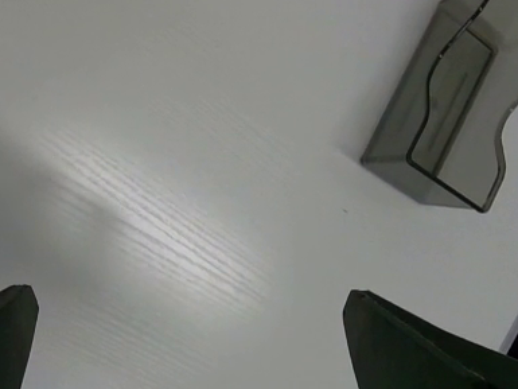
Operator: Assuming the gripper does not move, does the dark translucent tray at [467, 93] need to slide leftward to line up with it?
A) No
B) Yes
Robot: B
Operator: In the direction the gripper is pointing, would moving 20 centimeters take the fingertips beyond the dark translucent tray at [467, 93]?
A) Yes
B) No
Robot: B
